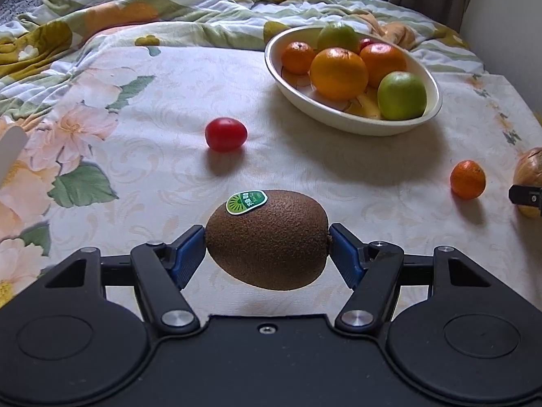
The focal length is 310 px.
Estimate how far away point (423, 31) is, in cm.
89.5
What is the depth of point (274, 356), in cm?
5.1
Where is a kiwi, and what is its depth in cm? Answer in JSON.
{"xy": [275, 245], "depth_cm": 11.8}
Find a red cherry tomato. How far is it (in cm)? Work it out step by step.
Position in the image: (225, 133)
Edge pixels: (204, 134), (247, 134)
Apparent size = 247 − 204 = 43 px
Real size ≈ 3.4 cm
Depth = focal length × real size ÷ apparent size = 310 × 3.4 ÷ 43 = 24.5 cm
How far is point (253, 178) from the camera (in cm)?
23.4
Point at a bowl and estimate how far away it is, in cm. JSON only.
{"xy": [297, 96], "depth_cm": 25.4}
